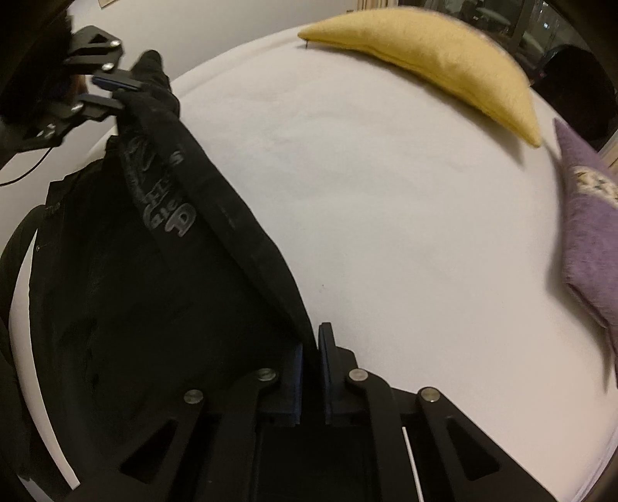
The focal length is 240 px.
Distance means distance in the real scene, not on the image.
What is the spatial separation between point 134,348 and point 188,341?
0.049 metres

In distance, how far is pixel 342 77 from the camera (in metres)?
0.265

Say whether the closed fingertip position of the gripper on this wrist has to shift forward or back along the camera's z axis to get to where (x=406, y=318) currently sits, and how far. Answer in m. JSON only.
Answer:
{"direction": "forward", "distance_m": 0.045}

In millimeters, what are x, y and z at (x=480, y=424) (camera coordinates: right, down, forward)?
(164, 149, 141)

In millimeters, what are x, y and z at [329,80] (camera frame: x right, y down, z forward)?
(32, -264, 263)

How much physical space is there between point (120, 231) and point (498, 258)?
1.216ft

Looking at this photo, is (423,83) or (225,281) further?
(423,83)

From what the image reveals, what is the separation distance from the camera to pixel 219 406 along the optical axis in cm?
6.2

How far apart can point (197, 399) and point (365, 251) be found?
163 millimetres

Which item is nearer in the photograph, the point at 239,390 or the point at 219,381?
the point at 239,390

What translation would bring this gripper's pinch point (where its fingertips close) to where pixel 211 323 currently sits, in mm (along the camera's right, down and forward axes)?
(-67, 3, 22)

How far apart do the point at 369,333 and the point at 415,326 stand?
3.9 cm

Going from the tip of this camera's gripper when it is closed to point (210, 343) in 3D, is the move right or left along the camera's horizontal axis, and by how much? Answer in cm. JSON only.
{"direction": "left", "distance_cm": 6.7}

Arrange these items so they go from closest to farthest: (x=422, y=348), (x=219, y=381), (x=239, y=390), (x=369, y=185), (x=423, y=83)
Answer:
1. (x=239, y=390)
2. (x=219, y=381)
3. (x=422, y=348)
4. (x=369, y=185)
5. (x=423, y=83)

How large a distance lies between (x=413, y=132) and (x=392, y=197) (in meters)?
0.111

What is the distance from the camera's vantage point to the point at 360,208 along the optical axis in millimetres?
202

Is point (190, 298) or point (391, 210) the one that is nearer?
point (190, 298)

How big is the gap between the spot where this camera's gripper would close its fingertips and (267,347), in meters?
0.032

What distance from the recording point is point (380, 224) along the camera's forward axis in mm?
198

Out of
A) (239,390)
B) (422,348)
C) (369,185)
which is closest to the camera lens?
(239,390)

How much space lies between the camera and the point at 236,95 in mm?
257

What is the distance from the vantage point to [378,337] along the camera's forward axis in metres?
0.171

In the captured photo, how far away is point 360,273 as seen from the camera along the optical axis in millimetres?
186

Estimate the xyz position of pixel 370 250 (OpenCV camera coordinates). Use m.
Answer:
(0.052, -0.013, 0.191)

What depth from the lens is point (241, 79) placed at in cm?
27.0

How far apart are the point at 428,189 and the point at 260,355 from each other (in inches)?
8.43

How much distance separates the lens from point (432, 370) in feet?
0.529
